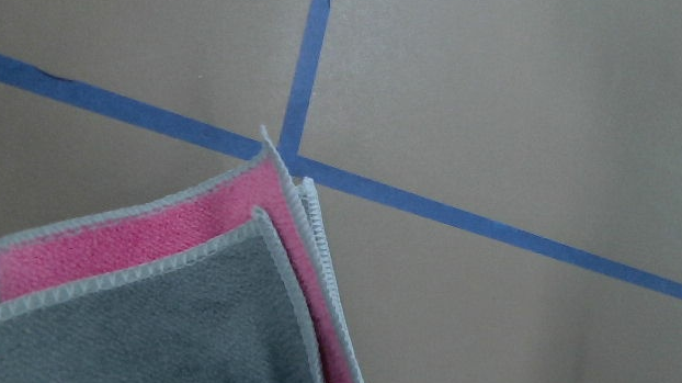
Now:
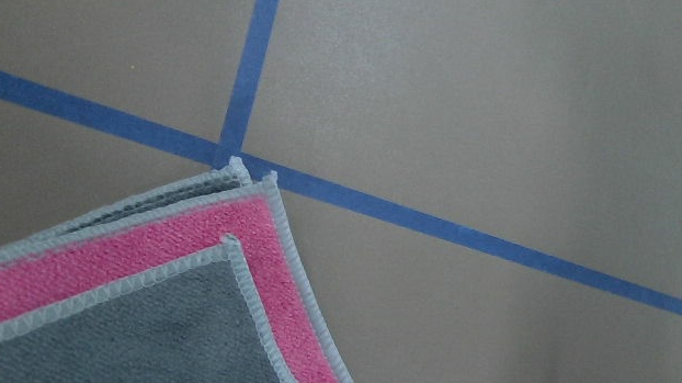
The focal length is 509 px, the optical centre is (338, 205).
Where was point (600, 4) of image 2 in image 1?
[622, 8]
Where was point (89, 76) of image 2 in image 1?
[161, 85]
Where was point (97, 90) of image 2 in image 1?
[168, 99]
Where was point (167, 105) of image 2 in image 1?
[231, 112]
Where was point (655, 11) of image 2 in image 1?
[673, 14]
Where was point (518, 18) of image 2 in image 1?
[546, 23]
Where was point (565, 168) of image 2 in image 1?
[590, 166]
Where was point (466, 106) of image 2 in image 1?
[500, 109]
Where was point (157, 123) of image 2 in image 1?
[222, 129]
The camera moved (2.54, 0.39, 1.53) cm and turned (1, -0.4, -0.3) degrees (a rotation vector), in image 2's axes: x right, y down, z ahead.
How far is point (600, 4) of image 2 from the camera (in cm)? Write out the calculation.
Match in image 1: (622, 8)
Lens distortion: small
With the camera's turn undone = (622, 8) rotated by (-1, 0.4, 0.3) degrees = (626, 19)
Parallax in x = 626 − 600 = 26 px
Pixels from centre = 626 − 338 = 288 px
Depth = (focal length × move right − pixels from centre × move ahead) / parallax = (509 × 2.54 − 288 × 1.53) / 26 = (1292.86 − 440.64) / 26 = 852.22 / 26 = 32.8 cm
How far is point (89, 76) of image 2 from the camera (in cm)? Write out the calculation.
Match in image 1: (161, 85)
Lens distortion: small
With the camera's turn undone = (161, 85) rotated by (-1, 0.4, 0.3) degrees = (166, 94)
Parallax in x = 166 − 89 = 77 px
Pixels from centre = 166 − 338 = -172 px
Depth = (focal length × move right − pixels from centre × move ahead) / parallax = (509 × 2.54 − (-172) × 1.53) / 77 = (1292.86 − (-263.16)) / 77 = 1556.02 / 77 = 20.2 cm
